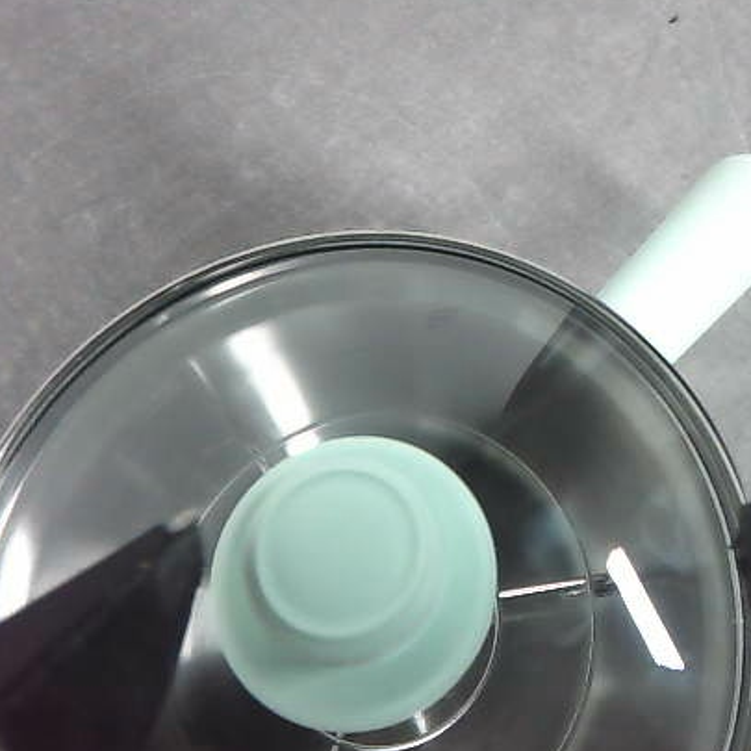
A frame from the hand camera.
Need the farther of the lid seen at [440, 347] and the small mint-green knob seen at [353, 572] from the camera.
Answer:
lid
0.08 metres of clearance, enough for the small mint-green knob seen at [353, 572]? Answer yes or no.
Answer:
Yes.
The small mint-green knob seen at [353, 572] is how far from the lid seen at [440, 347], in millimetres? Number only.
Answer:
73
